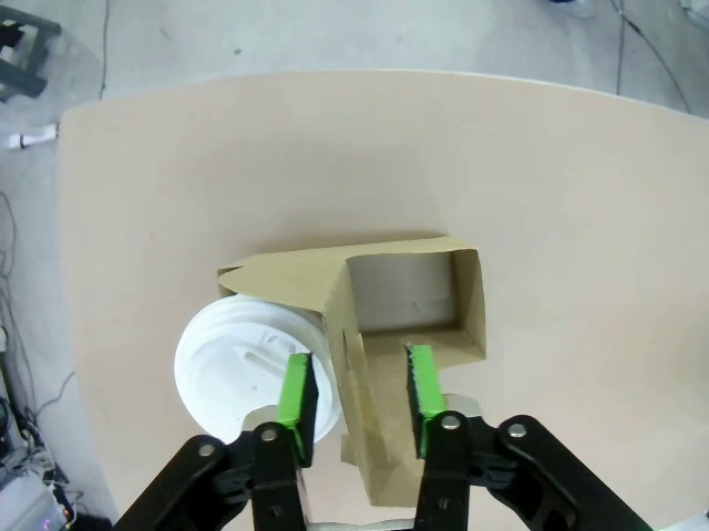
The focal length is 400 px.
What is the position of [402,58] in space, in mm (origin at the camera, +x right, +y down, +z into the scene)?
(149, -657, 1111)

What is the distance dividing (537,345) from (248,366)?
0.972 ft

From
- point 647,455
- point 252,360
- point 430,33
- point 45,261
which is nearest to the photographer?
point 252,360

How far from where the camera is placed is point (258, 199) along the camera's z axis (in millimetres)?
349

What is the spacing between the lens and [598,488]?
7.4cm

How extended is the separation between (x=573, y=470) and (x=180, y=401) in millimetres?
387

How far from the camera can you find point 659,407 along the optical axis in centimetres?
37.5

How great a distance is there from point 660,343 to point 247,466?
468mm

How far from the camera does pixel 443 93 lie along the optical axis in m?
0.334

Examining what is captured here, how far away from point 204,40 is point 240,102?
1063 mm

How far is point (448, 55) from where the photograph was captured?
1.106 meters

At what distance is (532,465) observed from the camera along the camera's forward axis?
0.288 ft

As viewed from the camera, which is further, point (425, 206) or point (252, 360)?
point (425, 206)

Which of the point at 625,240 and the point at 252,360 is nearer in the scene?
the point at 252,360

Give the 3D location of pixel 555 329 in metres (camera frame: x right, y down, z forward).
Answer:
(0.200, 0.057, 0.363)

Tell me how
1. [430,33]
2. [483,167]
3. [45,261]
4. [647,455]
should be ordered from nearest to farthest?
[483,167]
[647,455]
[430,33]
[45,261]

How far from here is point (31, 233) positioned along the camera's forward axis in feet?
3.973

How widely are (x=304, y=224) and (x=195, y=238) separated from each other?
10.4cm

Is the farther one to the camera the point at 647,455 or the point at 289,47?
the point at 289,47

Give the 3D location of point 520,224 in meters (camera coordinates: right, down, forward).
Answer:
(0.154, -0.044, 0.349)

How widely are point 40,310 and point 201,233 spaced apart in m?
1.449

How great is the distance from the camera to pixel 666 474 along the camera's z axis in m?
0.390

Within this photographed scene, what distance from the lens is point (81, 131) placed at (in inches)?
13.35
